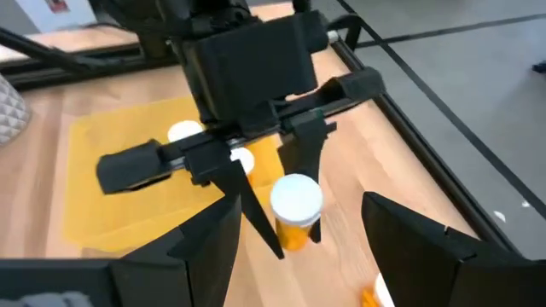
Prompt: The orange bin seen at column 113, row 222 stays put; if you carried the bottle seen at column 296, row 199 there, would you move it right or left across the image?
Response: left

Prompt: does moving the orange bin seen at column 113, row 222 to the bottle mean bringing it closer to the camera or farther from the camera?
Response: closer

